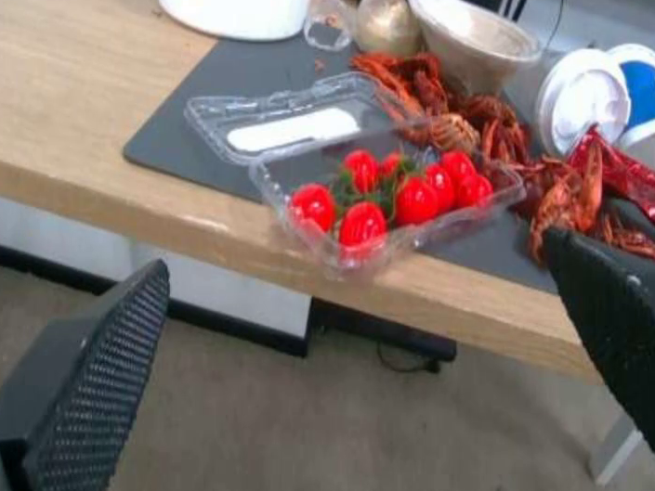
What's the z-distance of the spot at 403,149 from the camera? Approximately 38.5 cm.
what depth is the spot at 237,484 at Approximately 95.6 cm.
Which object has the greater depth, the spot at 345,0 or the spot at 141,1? The spot at 345,0.
